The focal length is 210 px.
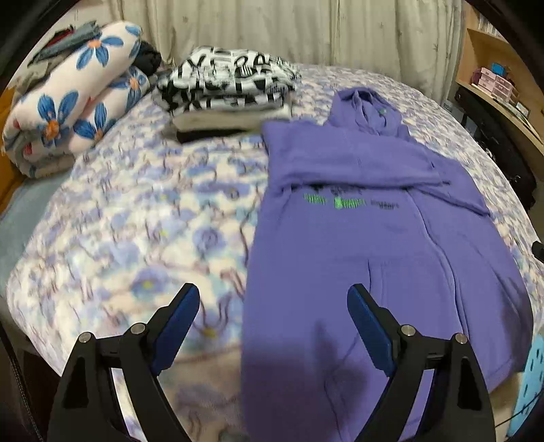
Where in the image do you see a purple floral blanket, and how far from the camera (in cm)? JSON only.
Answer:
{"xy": [136, 218], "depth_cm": 26.6}

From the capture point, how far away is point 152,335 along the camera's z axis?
0.211 ft

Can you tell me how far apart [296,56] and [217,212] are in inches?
52.65

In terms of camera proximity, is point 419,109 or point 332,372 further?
point 419,109

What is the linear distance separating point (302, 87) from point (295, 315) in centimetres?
71.7

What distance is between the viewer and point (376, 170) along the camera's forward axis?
1.028 feet

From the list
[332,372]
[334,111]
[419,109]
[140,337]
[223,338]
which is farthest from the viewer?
[419,109]

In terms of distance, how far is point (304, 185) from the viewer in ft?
0.947

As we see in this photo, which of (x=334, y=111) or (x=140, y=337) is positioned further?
(x=334, y=111)

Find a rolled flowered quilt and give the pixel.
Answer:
[71,102]

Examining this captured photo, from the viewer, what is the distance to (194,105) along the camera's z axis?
347 mm

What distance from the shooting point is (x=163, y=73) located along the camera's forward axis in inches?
36.21

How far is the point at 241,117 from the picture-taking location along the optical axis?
382 millimetres

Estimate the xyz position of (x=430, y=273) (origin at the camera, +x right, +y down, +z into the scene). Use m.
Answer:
(0.190, 0.051, 0.190)

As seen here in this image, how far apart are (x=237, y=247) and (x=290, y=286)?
0.080 meters

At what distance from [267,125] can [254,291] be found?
32.5 cm

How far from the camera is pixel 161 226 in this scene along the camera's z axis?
25.7cm

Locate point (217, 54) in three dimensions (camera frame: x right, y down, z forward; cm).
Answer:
(-14.2, -47.1, 40.1)

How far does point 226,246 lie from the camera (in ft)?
0.785

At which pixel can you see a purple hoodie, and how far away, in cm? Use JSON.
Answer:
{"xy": [367, 245], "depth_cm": 22.8}
